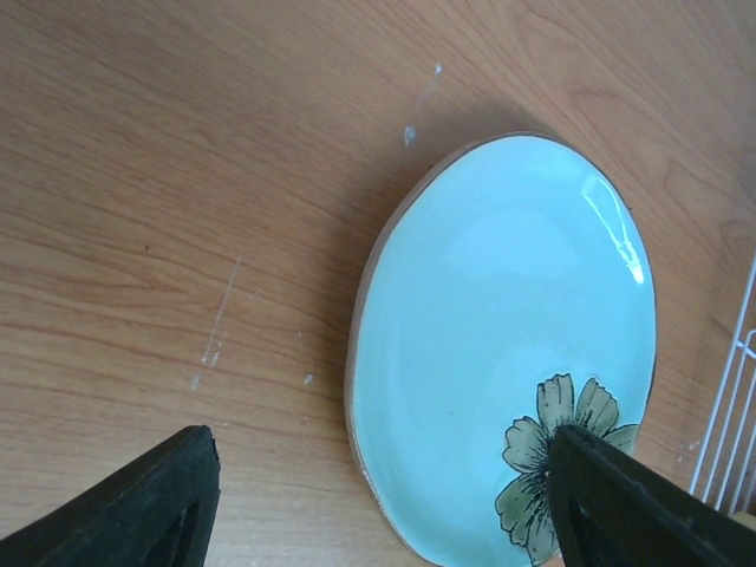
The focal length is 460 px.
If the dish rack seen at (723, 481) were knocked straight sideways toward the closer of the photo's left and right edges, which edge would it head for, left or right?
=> right
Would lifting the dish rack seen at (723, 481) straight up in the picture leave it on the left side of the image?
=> no
